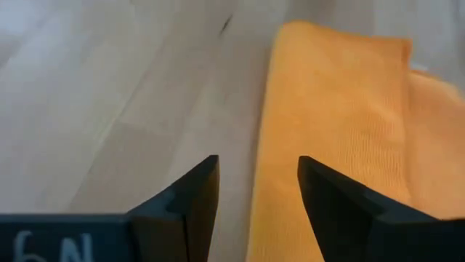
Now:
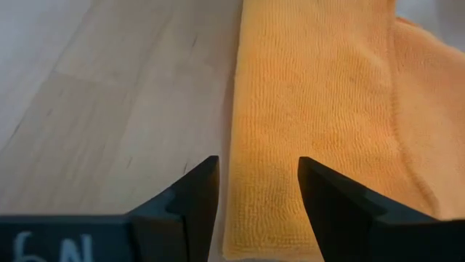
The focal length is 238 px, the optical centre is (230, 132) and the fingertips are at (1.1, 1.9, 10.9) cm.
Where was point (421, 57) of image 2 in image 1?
[437, 110]
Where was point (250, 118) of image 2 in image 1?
[270, 168]
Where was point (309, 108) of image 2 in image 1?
[324, 159]
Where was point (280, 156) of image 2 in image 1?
[295, 203]
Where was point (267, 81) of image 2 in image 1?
[285, 136]
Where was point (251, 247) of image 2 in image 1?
out of view
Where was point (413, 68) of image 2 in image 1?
[429, 120]
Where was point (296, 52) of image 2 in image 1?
[310, 108]
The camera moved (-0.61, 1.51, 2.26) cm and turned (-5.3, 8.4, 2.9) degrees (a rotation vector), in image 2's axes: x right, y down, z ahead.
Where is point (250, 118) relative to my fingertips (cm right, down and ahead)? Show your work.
Match in image 1: (270, 168)
Lens distortion: small
Corrected for the turn = (270, 168) rotated by (5.3, -8.4, -2.9) degrees = (236, 144)
Disparity in y = 144 − 118 = 26 px
Pixels from centre = 144 − 132 = 12 px
Depth = (focal length × move down − pixels from centre × move ahead) / disparity = (238 × 1.51 − 12 × 2.26) / 26 = (359.38 − 27.12) / 26 = 332.26 / 26 = 12.8 cm
Right of the camera = (x − centre x) × depth / focal length = (250 − 230) × 12.8 / 238 = 1.1 cm
Down from the camera = (y − centre y) × depth / focal length = (118 − 132) × 12.8 / 238 = -0.8 cm
Offset = (right, down, depth) − fingertips = (1.1, -0.8, 12.8) − (1.1, 1.9, 10.9) = (0.0, -2.7, 1.9) cm
Between the fingers? no
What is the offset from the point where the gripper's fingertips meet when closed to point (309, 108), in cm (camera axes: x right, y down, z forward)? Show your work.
Match in image 1: (324, 159)
Lens distortion: small
Corrected for the turn = (324, 159) rotated by (5.3, -8.4, -2.9) degrees = (286, 132)
Disparity in y = 132 − 108 = 24 px
Pixels from centre = 132 − 132 = 0 px
Depth = (focal length × move down − pixels from centre × move ahead) / disparity = (238 × 1.51 − 0 × 2.26) / 24 = (359.38 − 0) / 24 = 359.38 / 24 = 15.0 cm
Right of the camera = (x − centre x) × depth / focal length = (309 − 230) × 15.0 / 238 = 5.0 cm
Down from the camera = (y − centre y) × depth / focal length = (108 − 132) × 15.0 / 238 = -1.5 cm
Offset = (right, down, depth) − fingertips = (5.0, -1.5, 15.0) − (1.1, 1.9, 10.9) = (3.9, -3.4, 4.1) cm
Between the fingers? no
